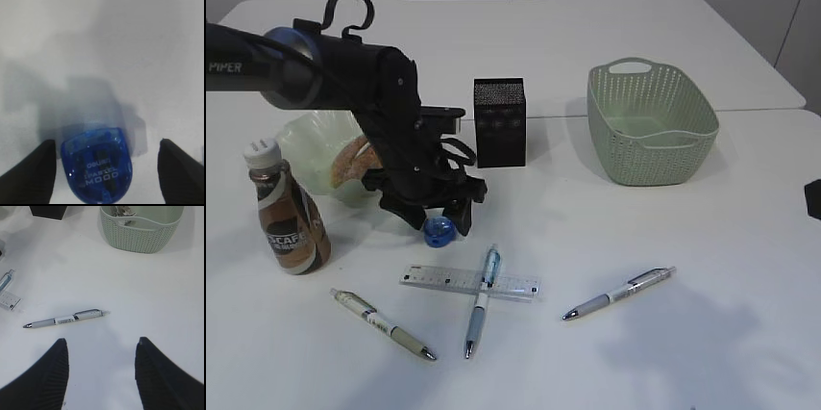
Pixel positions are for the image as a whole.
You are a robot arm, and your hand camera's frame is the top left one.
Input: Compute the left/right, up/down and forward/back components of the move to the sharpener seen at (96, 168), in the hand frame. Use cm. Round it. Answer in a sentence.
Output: I'd say 1 centimetre to the left, 0 centimetres down and 1 centimetre back.
